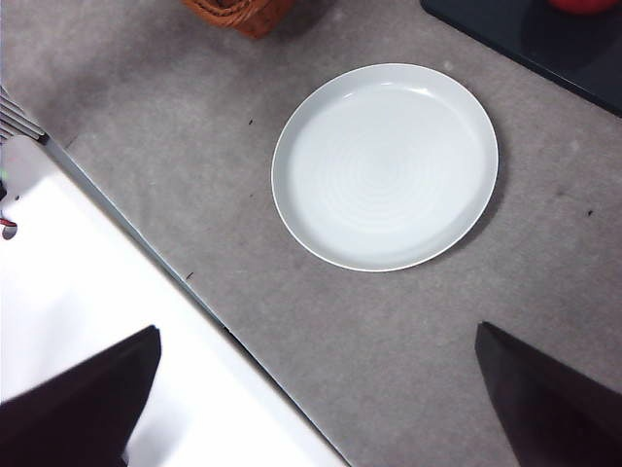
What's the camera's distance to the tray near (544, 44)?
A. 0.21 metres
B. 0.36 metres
B
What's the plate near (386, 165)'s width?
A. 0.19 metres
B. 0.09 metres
A
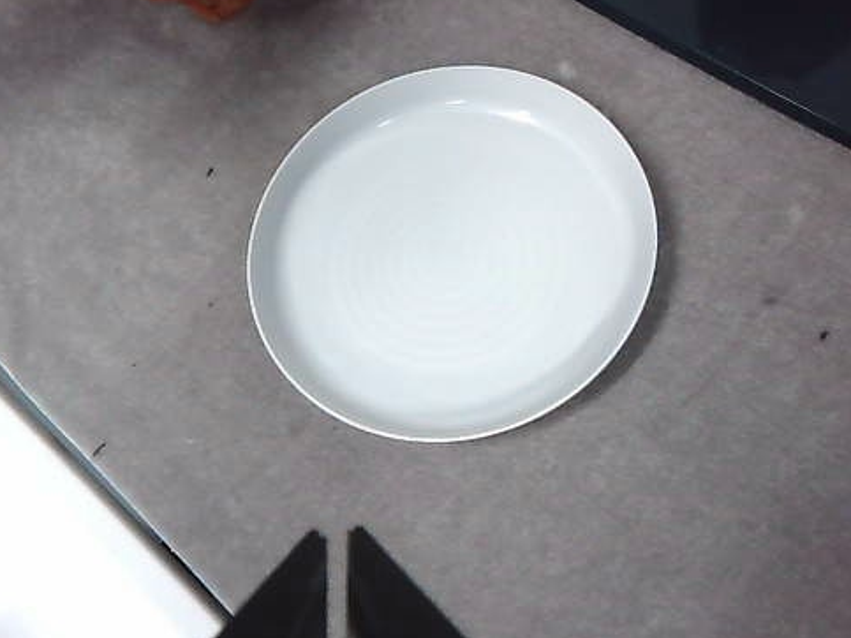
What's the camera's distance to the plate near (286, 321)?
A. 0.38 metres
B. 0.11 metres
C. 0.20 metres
A
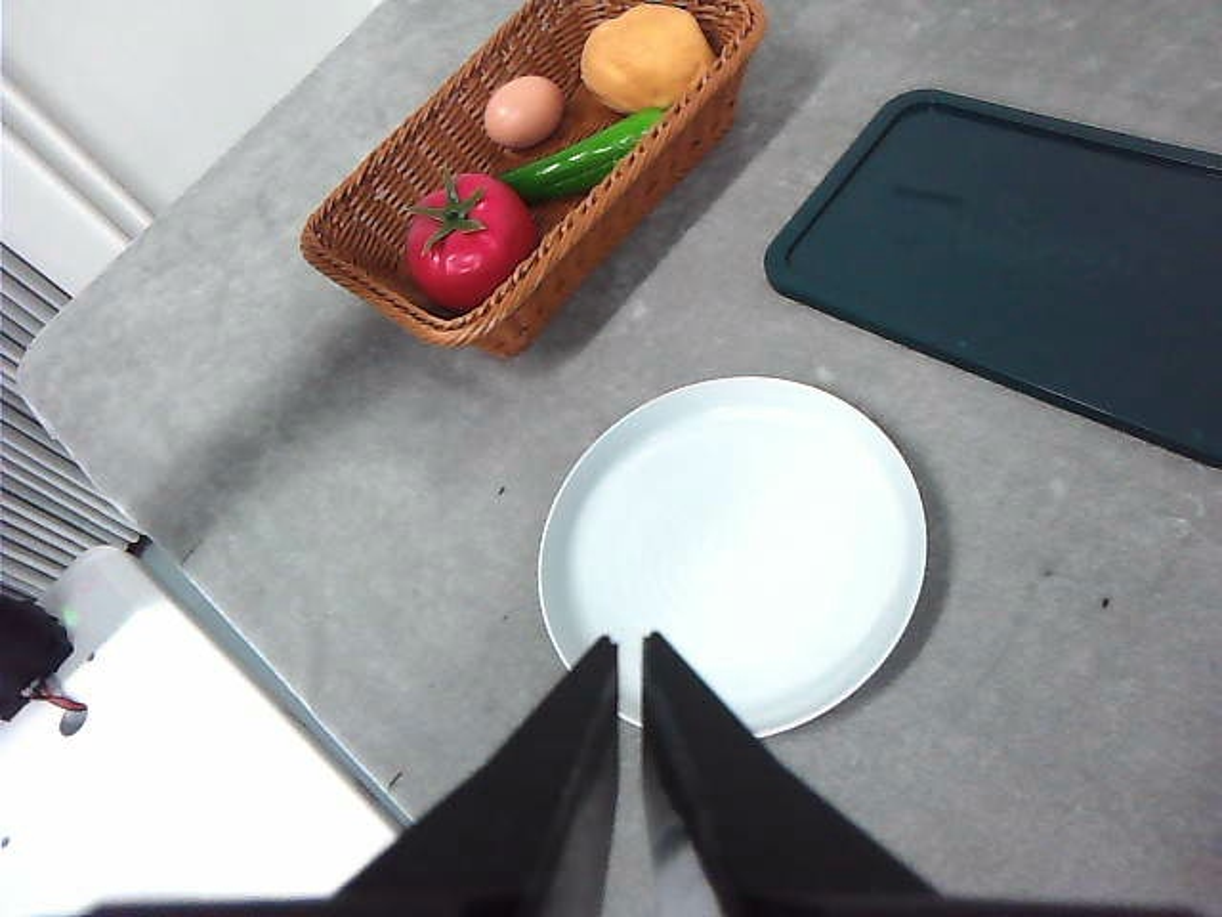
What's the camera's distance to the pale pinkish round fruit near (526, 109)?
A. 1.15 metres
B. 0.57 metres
B
